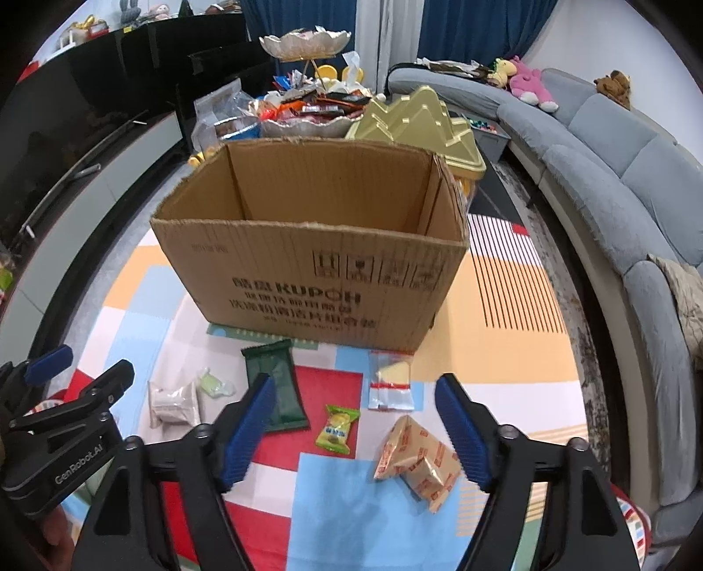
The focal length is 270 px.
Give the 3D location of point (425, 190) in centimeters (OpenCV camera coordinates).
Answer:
(7.6, -12.2, 27.0)

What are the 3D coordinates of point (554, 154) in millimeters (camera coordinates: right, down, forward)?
(864, -643, 807)

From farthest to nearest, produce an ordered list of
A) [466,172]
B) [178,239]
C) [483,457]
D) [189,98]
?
[189,98]
[466,172]
[178,239]
[483,457]

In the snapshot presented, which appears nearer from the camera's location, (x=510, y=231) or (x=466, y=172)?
(x=466, y=172)

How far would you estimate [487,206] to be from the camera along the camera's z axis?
0.441 meters

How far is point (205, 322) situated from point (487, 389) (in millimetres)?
330

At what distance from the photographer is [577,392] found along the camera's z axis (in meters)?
0.248

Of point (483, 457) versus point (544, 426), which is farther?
point (544, 426)

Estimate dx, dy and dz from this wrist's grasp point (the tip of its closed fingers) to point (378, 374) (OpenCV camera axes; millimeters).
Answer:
(21, 32, 124)

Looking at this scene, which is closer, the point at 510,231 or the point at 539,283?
the point at 539,283

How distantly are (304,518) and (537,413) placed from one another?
0.266 m

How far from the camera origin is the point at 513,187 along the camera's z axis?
4.112ft

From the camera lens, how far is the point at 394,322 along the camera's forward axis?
222mm

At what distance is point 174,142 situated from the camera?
3.838ft

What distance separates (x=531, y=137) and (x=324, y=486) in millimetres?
1558

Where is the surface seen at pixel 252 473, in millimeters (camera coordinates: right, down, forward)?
(-96, 159, 203)

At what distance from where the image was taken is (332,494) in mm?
198

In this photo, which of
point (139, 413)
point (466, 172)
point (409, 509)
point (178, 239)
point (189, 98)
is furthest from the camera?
point (189, 98)

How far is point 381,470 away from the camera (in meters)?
0.192

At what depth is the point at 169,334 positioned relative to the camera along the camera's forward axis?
0.278 m

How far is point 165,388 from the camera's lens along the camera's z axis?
0.223m

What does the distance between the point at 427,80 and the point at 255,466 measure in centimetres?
202.8

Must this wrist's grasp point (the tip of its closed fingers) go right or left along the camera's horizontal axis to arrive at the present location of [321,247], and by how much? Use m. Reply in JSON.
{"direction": "left", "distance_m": 0.022}

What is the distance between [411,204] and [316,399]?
0.231m

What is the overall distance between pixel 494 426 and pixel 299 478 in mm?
199

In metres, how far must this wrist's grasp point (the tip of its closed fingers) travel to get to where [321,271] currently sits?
0.081

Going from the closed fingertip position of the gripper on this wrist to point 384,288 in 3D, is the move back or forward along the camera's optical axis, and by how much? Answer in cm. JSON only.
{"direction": "forward", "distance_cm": 5.8}
